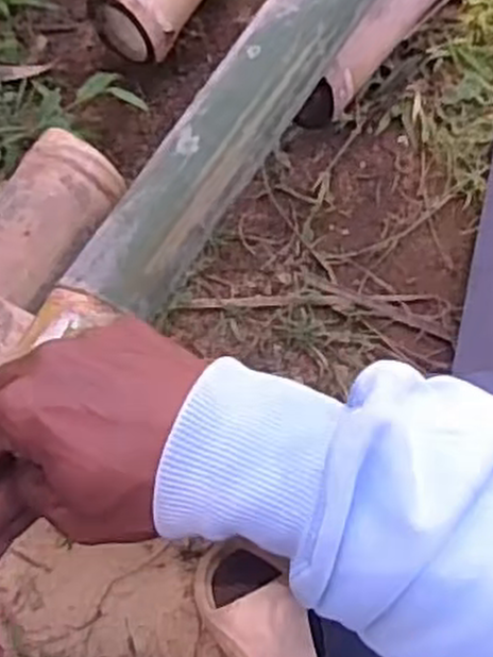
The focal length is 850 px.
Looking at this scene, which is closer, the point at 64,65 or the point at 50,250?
the point at 50,250

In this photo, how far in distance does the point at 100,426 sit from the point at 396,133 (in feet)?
2.10

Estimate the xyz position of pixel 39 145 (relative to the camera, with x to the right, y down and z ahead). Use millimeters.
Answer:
(-185, -159, 808)

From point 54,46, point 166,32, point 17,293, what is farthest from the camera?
point 54,46

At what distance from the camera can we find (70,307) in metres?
0.59

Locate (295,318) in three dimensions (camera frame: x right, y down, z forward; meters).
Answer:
(0.048, -0.007, 0.824)

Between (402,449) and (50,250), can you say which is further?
(50,250)

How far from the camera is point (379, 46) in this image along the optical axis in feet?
2.57

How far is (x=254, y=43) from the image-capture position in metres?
0.67

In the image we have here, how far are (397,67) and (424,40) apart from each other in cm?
3.5

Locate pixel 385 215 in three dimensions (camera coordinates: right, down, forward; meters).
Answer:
(0.138, -0.108, 0.864)

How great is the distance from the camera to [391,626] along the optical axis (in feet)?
0.96

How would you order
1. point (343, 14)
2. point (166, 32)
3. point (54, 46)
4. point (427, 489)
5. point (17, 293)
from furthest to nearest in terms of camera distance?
point (54, 46) > point (166, 32) > point (17, 293) > point (343, 14) > point (427, 489)

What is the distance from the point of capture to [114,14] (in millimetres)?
845

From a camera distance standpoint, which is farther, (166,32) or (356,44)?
(166,32)

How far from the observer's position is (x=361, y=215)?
2.843 ft

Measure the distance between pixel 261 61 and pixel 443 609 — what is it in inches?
18.91

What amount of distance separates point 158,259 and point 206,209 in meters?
0.05

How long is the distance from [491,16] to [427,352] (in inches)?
13.21

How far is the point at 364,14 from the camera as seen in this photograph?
729 millimetres

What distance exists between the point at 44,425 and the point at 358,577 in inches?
5.14

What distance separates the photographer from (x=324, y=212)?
869 millimetres

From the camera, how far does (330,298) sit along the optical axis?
2.718 ft
